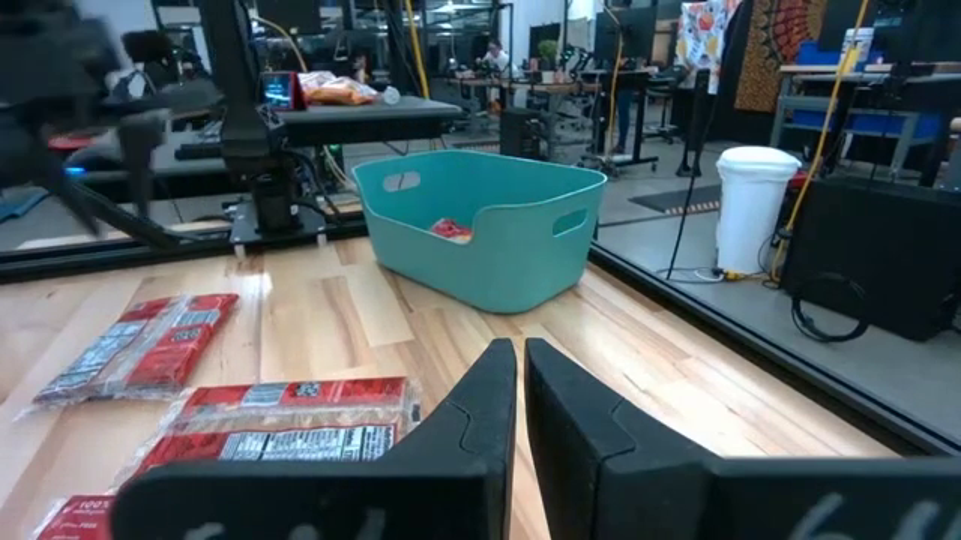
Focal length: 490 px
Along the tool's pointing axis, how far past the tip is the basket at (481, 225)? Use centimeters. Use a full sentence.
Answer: The forward offset of the basket at (481, 225) from the gripper's fingertips along the gripper's pointing direction is 34.3 cm.
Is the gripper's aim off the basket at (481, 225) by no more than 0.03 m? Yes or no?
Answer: No.
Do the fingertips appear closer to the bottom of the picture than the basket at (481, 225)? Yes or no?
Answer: Yes.
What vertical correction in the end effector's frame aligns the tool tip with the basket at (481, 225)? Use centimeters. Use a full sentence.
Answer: The gripper's vertical error to the basket at (481, 225), expressed in its own frame, is 6.4 cm down.
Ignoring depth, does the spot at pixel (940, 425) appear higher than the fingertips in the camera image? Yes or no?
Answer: No.
